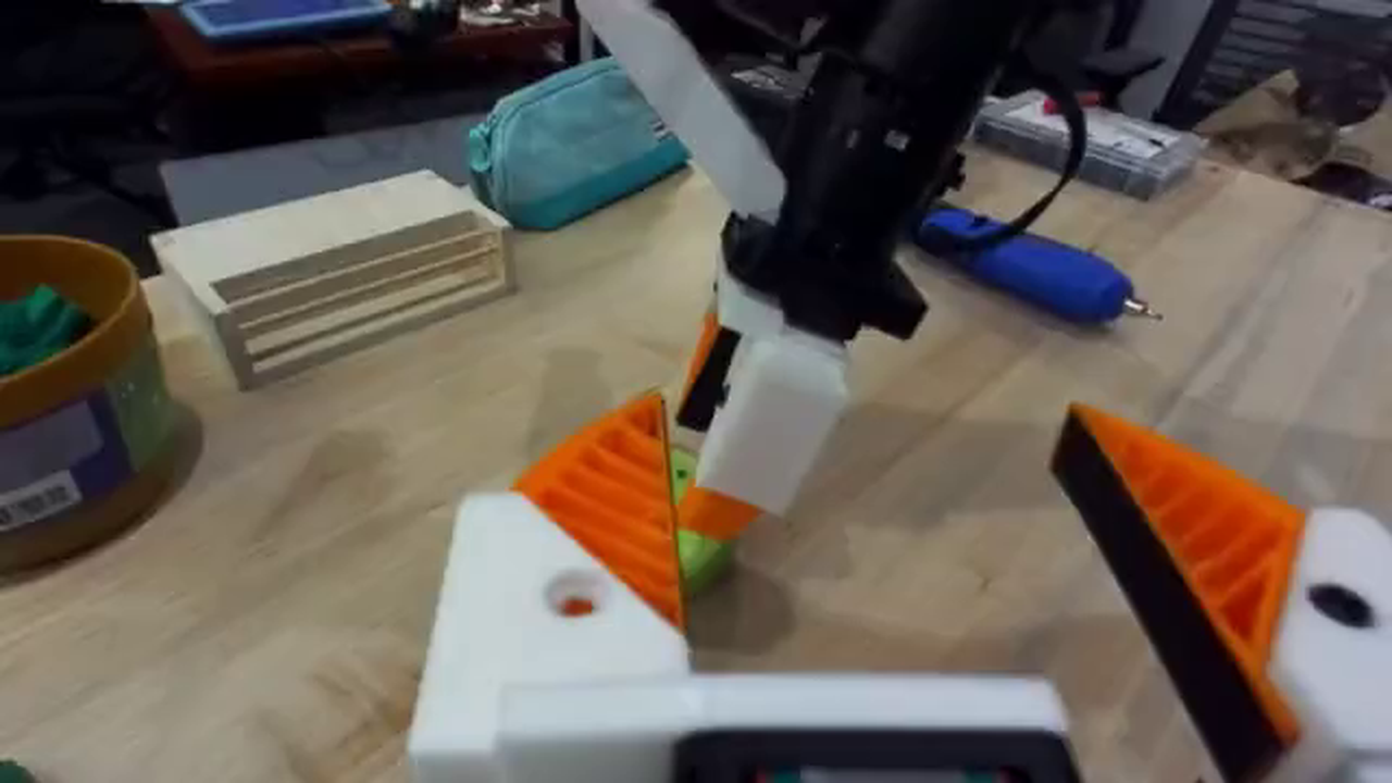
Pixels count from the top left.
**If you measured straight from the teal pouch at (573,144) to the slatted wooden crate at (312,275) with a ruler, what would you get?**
Approx. 23.8 centimetres.

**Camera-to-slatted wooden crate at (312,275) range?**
Approx. 47.7 centimetres.

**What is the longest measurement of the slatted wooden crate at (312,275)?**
Approx. 18.3 centimetres.

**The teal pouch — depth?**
Approx. 62.7 centimetres.

